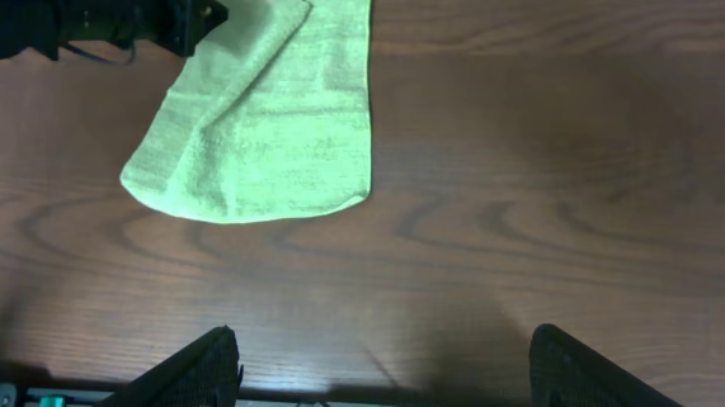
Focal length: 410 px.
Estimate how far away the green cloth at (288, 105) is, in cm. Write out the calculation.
True size ≈ 25.3 cm
Edge pixels: (161, 105), (367, 105)
Size in the image = 367 - 161 = 206 px
Distance from the camera = focal length × true size / size in the image = 410 × 25.3 / 206 = 50.4 cm
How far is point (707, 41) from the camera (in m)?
0.47
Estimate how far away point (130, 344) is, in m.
0.44
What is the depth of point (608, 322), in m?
0.40
